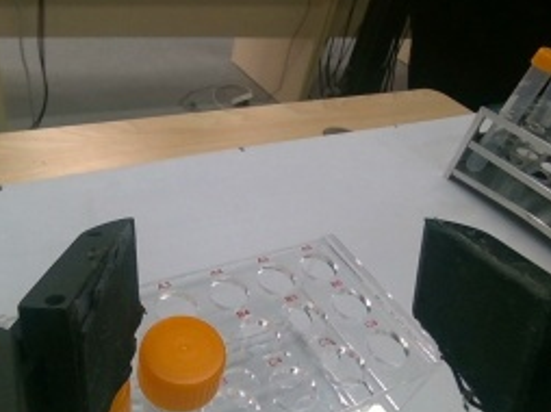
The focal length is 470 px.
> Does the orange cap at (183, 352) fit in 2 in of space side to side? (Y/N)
Y
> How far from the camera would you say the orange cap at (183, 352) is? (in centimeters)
11.1
